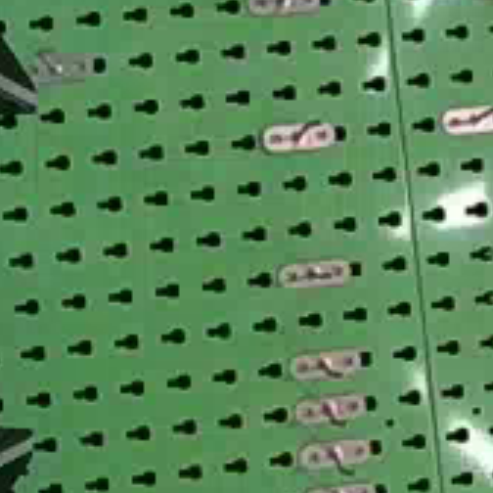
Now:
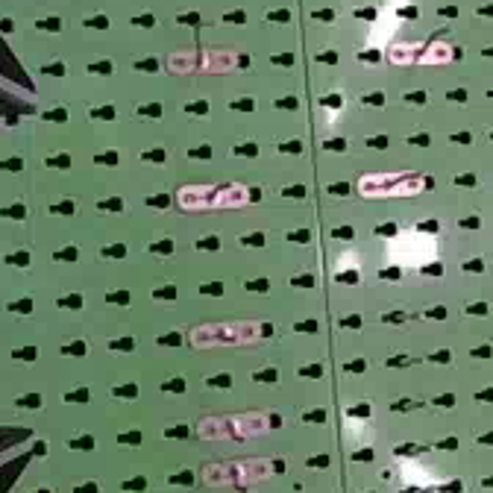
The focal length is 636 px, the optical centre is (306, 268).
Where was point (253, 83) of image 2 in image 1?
[335, 21]
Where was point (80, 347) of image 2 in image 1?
[174, 289]
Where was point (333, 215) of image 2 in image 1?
[418, 153]
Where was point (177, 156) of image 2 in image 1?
[262, 98]
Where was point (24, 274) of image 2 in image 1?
[118, 219]
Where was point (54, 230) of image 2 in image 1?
[144, 175]
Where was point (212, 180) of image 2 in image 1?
[297, 121]
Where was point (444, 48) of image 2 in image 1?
out of view
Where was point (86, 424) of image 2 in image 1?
[182, 364]
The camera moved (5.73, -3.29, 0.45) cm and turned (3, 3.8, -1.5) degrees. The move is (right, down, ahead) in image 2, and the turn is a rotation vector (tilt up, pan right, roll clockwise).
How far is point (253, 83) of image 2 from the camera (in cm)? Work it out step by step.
Match in image 1: (335, 21)
Lens distortion: small
Without the rotation = (335, 21) rotated by (-3, -3.8, 1.5) degrees = (299, 59)
Disparity in x = 299 - 253 = 46 px
Pixels from centre = 299 - 306 = -7 px
Depth = (focal length * move right - pixels from centre * move ahead) / disparity = (636 * 5.73 - (-7) * 0.45) / 46 = (3644.28 - (-3.15)) / 46 = 3647.43 / 46 = 79.3 cm
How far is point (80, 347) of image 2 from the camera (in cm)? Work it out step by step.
Match in image 1: (174, 289)
Lens distortion: small
Without the rotation = (174, 289) rotated by (-3, -3.8, 1.5) degrees = (128, 319)
Disparity in x = 128 - 80 = 48 px
Pixels from centre = 128 - 306 = -178 px
Depth = (focal length * move right - pixels from centre * move ahead) / disparity = (636 * 5.73 - (-178) * 0.45) / 48 = (3644.28 - (-80.1)) / 48 = 3724.38 / 48 = 77.6 cm
